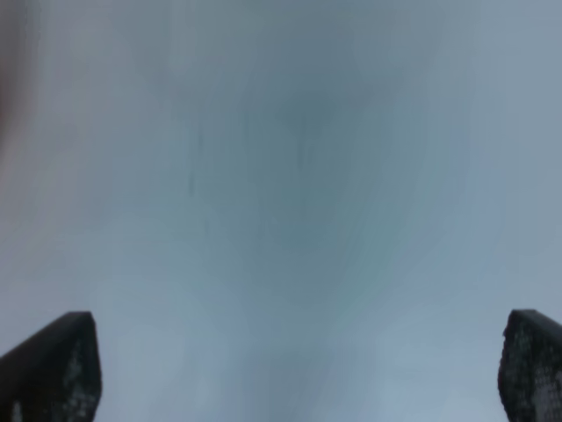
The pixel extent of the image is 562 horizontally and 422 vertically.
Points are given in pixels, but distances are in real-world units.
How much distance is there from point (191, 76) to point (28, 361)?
0.28m

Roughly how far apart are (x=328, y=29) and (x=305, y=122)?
0.06m

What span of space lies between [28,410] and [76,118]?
292 mm

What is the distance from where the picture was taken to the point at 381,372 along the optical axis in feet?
1.22

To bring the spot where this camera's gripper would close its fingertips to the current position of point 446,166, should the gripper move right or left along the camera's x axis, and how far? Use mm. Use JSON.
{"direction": "right", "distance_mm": 106}

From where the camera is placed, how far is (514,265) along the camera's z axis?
1.191ft

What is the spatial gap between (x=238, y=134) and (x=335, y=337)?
15.3 centimetres

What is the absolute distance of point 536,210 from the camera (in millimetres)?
359

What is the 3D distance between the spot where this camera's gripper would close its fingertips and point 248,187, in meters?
0.25

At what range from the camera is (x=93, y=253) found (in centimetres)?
36.6

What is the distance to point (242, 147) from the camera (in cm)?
35.8

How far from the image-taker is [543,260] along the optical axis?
0.36m

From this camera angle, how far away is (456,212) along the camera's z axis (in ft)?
1.18

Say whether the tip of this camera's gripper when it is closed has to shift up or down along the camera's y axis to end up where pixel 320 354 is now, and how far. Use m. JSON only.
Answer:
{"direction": "down", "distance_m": 0.069}

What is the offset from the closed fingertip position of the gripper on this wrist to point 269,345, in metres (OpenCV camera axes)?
(-0.012, 0.062, 0.250)

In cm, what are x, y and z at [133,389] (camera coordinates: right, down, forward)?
(-10.4, 12.3, 37.4)

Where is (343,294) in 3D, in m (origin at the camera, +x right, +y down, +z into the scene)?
(0.042, 0.056, 0.367)

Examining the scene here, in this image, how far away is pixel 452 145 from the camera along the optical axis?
0.36 meters

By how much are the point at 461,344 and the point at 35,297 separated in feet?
0.96

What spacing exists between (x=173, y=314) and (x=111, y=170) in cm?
10.6

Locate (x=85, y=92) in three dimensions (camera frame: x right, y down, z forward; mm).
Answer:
(-130, -78, 356)

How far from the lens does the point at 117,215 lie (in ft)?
1.19
